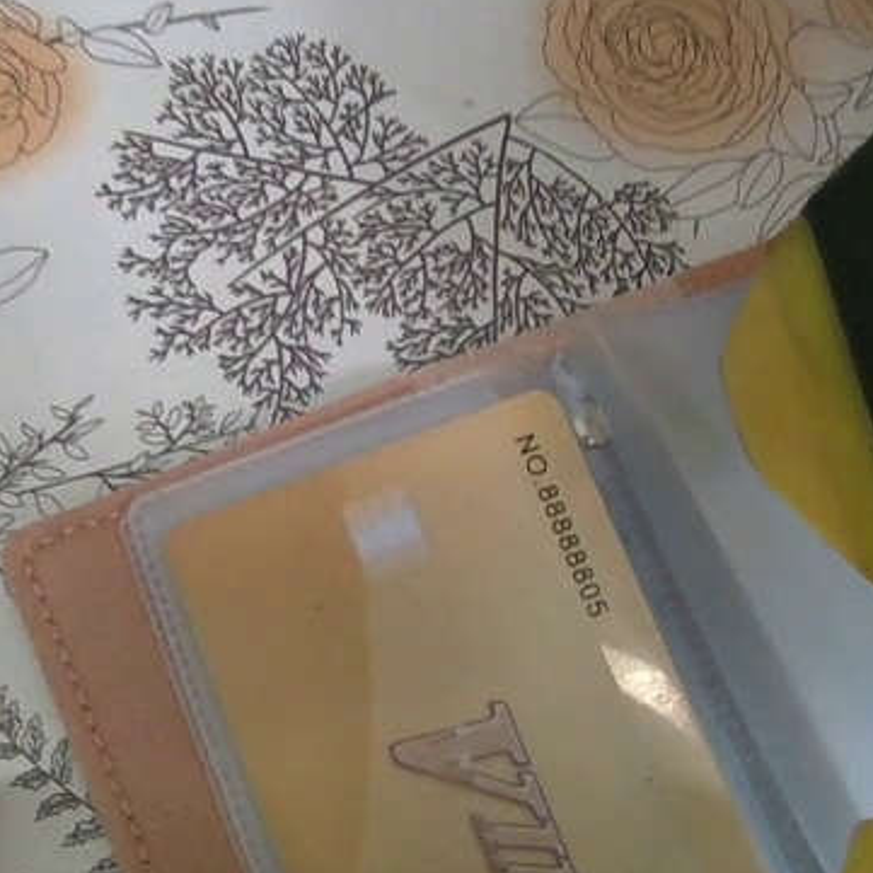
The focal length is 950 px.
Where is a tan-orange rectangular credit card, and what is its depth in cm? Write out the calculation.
Position in the image: (513, 850)
Opposite edges: (279, 868), (693, 711)
Size in pixels = √((693 − 279)² + (868 − 711)²) = 443 px
Physical size ≈ 5.5 cm
Depth = focal length × physical size ÷ size in pixels = 950 × 5.5 ÷ 443 = 11.8 cm
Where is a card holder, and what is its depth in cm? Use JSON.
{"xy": [453, 830], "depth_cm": 11.4}
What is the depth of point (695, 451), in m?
0.130
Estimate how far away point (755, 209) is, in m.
0.141
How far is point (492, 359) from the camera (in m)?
0.131
